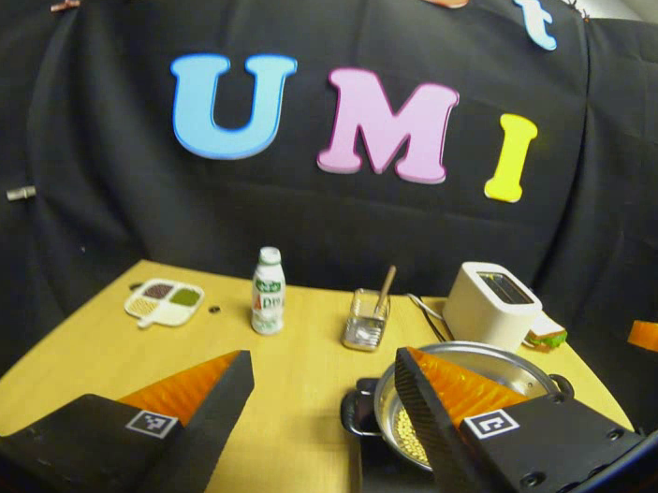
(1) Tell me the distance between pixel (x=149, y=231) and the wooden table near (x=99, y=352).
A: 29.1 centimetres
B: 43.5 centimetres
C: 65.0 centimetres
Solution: B: 43.5 centimetres
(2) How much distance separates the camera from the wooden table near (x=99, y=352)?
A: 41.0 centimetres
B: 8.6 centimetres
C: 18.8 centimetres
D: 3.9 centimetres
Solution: A: 41.0 centimetres
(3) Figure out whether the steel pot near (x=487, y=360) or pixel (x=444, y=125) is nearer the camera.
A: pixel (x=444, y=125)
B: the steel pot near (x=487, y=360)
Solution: B: the steel pot near (x=487, y=360)
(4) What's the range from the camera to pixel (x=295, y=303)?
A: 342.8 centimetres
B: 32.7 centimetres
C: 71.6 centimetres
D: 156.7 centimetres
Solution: C: 71.6 centimetres
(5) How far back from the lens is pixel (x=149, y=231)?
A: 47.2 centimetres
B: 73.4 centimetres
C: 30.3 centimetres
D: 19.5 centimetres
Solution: B: 73.4 centimetres
